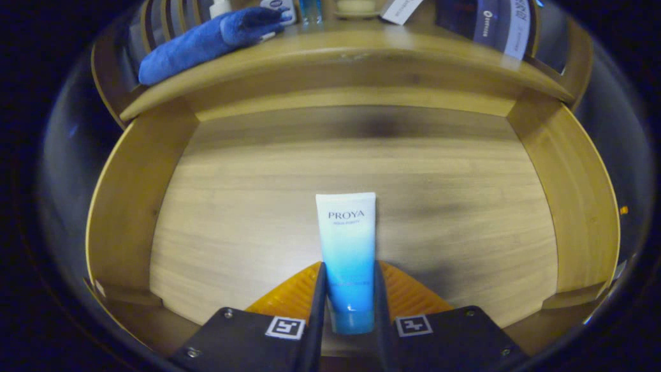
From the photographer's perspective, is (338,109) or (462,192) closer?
(462,192)

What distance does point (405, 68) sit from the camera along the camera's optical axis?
178mm

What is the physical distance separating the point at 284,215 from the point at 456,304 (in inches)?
6.79

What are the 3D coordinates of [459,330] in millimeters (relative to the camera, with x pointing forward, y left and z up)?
(47, -45, -62)

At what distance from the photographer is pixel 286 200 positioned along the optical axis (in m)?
0.185

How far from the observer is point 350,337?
0.118m

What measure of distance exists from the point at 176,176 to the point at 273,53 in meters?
0.203

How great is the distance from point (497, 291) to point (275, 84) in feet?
1.100

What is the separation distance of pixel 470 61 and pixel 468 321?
211 mm

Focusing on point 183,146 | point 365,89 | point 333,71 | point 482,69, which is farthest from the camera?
point 183,146

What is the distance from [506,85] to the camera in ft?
0.520

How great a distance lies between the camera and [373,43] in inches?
5.42

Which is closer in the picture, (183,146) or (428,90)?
(428,90)

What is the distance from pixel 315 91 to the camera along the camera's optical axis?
0.222 meters

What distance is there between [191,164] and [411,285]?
274mm

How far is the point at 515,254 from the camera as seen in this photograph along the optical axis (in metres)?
0.128

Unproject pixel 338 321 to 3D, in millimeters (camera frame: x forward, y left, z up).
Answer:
(109, -2, -101)

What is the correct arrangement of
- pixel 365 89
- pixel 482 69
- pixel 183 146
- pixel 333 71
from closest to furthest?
pixel 482 69 < pixel 333 71 < pixel 365 89 < pixel 183 146

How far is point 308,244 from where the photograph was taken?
0.163m

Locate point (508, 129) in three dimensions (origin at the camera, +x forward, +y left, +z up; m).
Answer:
(0.205, -0.250, 0.094)

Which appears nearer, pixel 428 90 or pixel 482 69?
pixel 482 69

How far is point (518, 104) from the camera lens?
175 mm

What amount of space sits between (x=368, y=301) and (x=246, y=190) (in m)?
0.156
